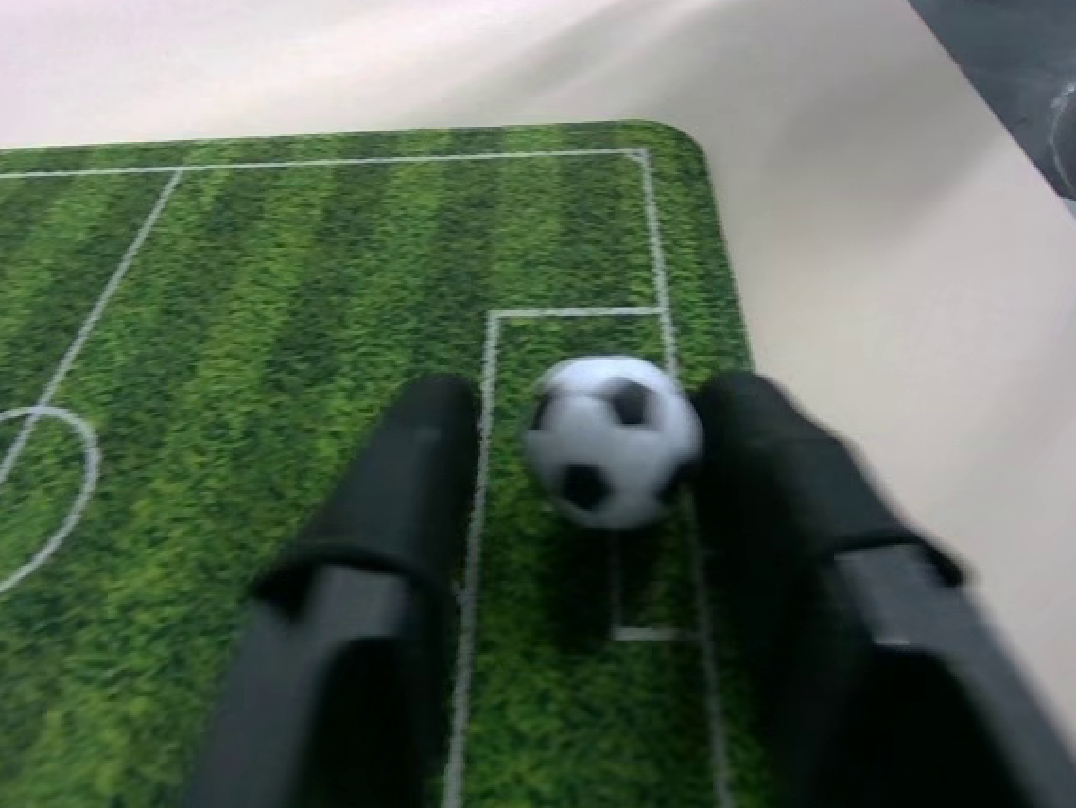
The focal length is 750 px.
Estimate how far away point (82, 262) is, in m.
0.163
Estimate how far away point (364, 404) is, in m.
0.131
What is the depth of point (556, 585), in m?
0.103
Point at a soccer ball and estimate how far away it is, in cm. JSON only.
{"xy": [613, 436], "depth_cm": 9.7}
